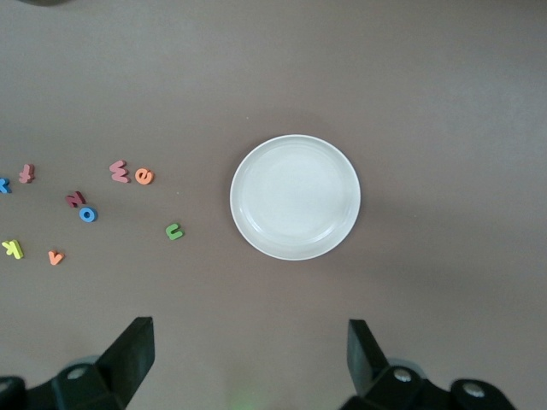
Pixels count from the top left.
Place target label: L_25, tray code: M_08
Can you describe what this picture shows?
A plain white plate and a scattering of small colorful letter-shaped pieces lie on a grey-beige surface, with two dark gripper fingers at the bottom edge.
what is distance of pixel (308, 282) to the camera
[centimeters] Leave out the unit.
57.1
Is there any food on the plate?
No, the plate is empty.
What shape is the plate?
Round
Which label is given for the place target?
The place target label is L_25.
